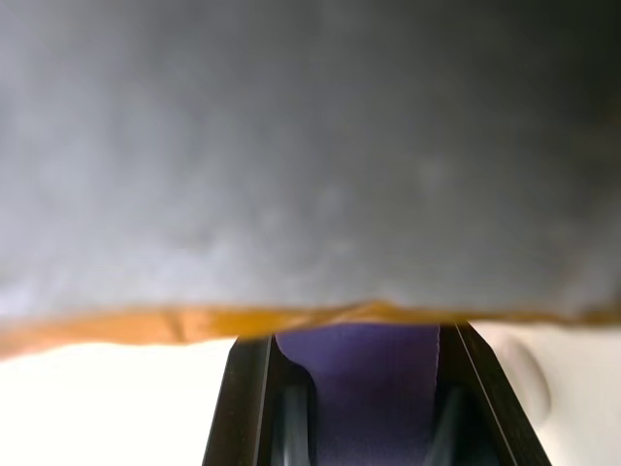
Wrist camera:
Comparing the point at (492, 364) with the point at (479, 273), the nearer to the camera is the point at (479, 273).
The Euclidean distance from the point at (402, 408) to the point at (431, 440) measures 0.009m.
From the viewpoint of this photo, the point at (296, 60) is 0.039m away.
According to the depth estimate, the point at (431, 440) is 0.065m from the camera.
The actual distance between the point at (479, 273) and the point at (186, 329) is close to 0.047m.
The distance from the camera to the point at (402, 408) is 0.062m.
